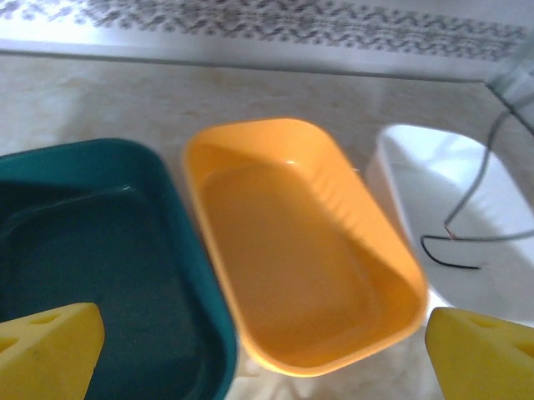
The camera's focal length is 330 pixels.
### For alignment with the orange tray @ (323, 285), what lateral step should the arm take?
Right by 5.8 cm

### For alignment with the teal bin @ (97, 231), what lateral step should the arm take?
Left by 15.7 cm

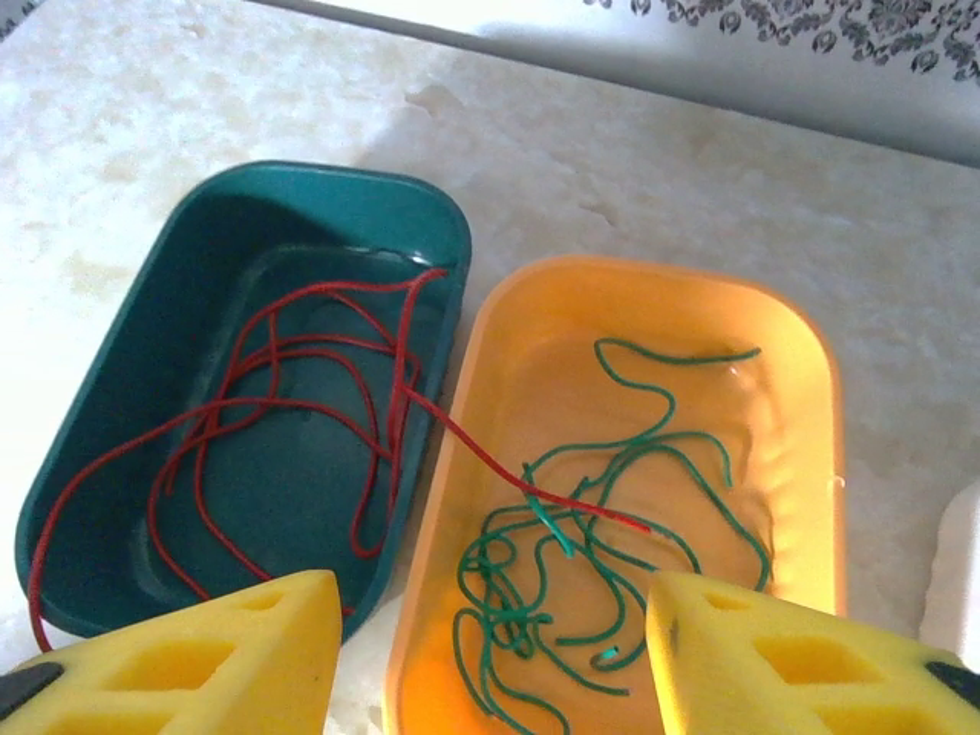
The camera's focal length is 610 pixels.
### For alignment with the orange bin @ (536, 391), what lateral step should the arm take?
Right by 2.6 cm

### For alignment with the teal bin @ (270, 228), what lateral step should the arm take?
Left by 13.2 cm

